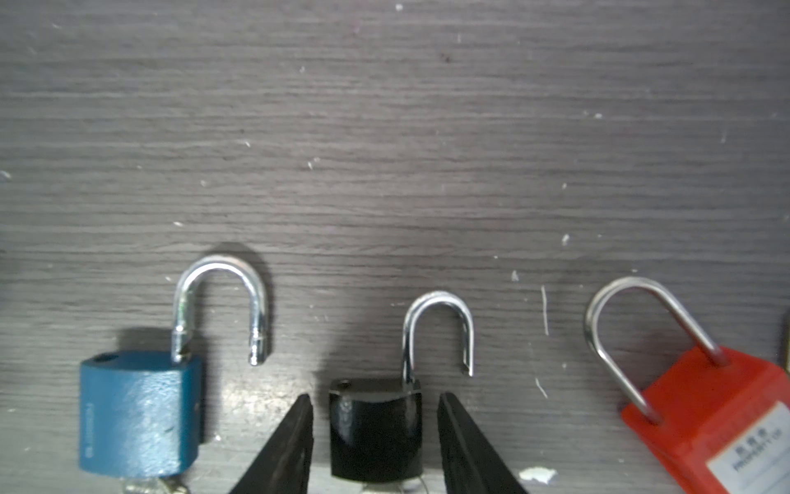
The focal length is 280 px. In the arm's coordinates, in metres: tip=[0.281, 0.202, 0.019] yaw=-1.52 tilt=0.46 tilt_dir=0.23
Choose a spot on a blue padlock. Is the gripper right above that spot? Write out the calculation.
Blue padlock: at (136, 410)
Spot straight below the gripper: (374, 408)
Offset right in the picture ≈ -0.079 m
Offset up in the picture ≈ 0.001 m
Picture right, in the arm's axes = (cos(yaw), sin(yaw)) = (cos(-1.52), sin(-1.52)) = (0.051, -0.999)
Picture up, in the arm's axes = (-sin(yaw), cos(yaw)) = (0.999, 0.051)
Move = offset right × picture right + offset up × picture up = -0.079 × (0.051, -0.999) + 0.001 × (0.999, 0.051) = (-0.003, 0.079) m
New position = tip + move = (0.281, 0.202) + (-0.003, 0.079) = (0.278, 0.281) m
Length of the move = √((-0.003)² + 0.079²) = 0.079 m
Lined up (within 0.02 m)? 0.079 ≥ 0.02, so no
